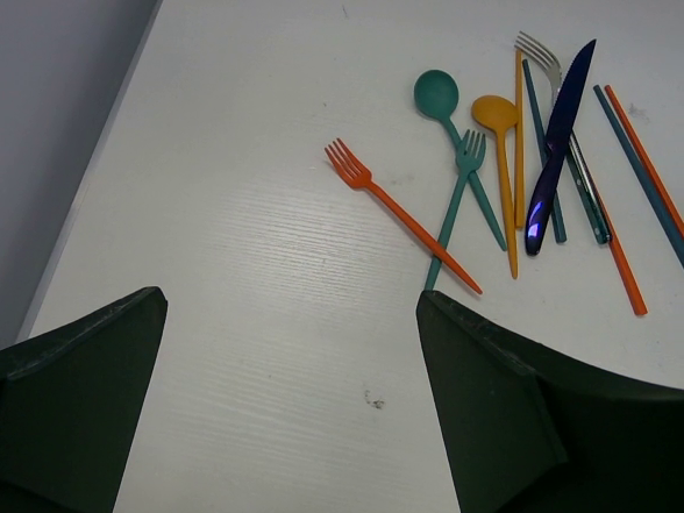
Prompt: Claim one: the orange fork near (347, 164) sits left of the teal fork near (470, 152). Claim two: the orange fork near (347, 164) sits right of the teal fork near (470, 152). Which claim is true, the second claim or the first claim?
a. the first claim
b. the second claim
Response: a

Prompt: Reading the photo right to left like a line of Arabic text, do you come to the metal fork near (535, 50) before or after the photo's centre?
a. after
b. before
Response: b

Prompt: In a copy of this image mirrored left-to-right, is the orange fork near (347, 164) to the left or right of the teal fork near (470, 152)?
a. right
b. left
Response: a

